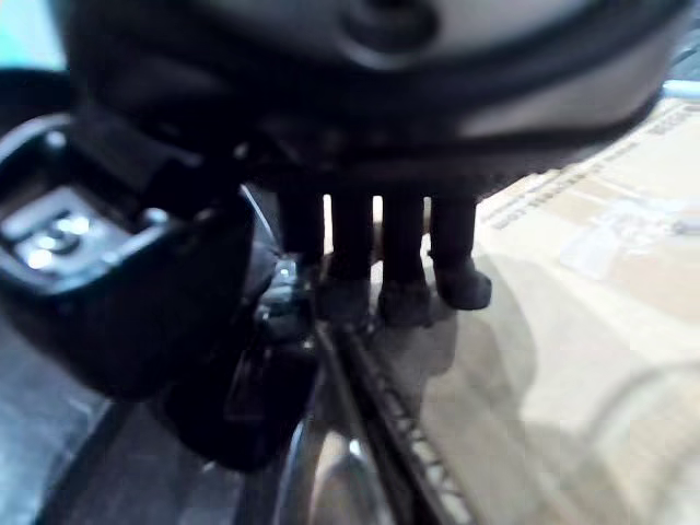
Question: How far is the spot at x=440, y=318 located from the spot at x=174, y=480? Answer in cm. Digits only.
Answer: 8.6

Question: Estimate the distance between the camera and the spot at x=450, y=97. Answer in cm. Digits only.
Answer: 4.7

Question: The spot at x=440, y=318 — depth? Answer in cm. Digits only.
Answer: 10.8

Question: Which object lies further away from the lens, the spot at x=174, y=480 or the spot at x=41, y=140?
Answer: spot at x=174, y=480

